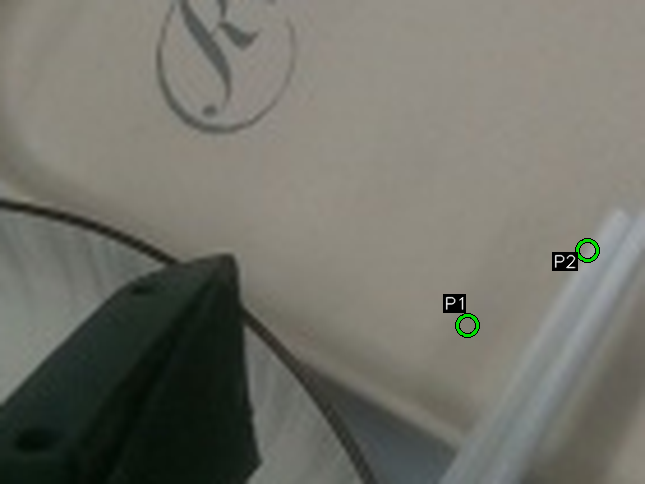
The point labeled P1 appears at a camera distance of 6.8 in.
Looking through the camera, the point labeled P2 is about 6.7 in away.
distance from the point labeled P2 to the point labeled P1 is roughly 1.0 in
